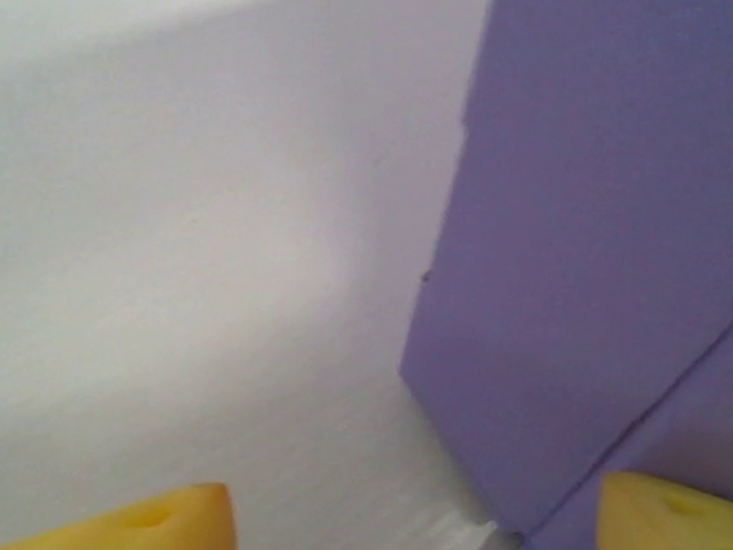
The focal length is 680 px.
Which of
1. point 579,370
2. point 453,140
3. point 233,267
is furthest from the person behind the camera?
point 453,140

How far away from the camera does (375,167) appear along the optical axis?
16.7 centimetres

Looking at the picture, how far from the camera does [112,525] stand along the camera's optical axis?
8.0 centimetres

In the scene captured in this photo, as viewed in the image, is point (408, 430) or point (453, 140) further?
point (453, 140)

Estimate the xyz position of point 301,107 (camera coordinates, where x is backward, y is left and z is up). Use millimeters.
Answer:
(-168, 16, 42)

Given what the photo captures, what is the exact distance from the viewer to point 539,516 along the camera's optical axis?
0.12m

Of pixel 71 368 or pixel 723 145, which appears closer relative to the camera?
pixel 723 145

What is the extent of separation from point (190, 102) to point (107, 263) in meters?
0.04

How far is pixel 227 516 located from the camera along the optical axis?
95mm

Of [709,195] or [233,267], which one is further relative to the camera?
[233,267]

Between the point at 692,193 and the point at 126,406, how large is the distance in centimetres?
10.9

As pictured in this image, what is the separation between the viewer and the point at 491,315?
0.10m

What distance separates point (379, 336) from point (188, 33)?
8.9cm

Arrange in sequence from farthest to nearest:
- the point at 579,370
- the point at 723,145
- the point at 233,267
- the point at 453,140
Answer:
the point at 453,140, the point at 233,267, the point at 579,370, the point at 723,145

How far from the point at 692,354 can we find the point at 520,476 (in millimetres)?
52

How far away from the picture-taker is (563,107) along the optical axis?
0.07 meters

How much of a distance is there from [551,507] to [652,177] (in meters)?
0.07

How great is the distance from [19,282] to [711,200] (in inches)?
4.94

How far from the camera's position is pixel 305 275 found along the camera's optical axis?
15.1 cm

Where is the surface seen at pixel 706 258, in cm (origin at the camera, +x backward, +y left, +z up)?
(-6.5, -3.4, 0.2)

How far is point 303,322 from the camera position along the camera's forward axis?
0.15 metres

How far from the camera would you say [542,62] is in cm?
7.3

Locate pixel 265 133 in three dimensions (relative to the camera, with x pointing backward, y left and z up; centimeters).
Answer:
(-16.3, 2.4, 3.4)
